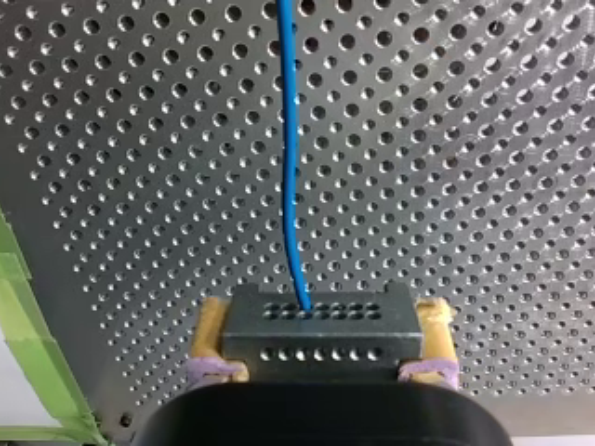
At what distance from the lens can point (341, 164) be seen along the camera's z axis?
1.170 feet

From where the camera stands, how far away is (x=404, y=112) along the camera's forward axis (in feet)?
1.094

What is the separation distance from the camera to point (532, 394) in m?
0.475

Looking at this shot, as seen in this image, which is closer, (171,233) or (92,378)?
(171,233)

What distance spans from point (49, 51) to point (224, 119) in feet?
0.342

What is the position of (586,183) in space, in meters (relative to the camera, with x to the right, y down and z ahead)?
(0.184, -0.025, 0.352)

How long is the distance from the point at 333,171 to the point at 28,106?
190mm

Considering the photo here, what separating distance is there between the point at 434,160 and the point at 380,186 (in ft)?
0.125

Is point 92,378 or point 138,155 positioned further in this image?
point 92,378

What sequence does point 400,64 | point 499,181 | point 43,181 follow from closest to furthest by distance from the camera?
point 400,64, point 499,181, point 43,181

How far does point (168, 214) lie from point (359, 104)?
152 millimetres

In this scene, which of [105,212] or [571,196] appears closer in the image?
[571,196]

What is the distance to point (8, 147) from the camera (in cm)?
36.6

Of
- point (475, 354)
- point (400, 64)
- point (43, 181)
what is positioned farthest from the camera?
point (475, 354)

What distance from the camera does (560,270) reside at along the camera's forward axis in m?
0.394

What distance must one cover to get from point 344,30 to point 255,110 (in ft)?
0.231

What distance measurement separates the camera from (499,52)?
0.310 metres

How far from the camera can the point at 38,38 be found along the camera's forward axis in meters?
0.323

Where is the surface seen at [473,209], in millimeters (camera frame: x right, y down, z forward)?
(117, -9, 369)

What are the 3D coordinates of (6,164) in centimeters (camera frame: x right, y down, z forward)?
(-18.9, -3.8, 37.3)

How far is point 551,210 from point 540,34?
0.119 meters

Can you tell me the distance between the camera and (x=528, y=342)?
17.25 inches

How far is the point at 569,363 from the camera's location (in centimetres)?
44.8
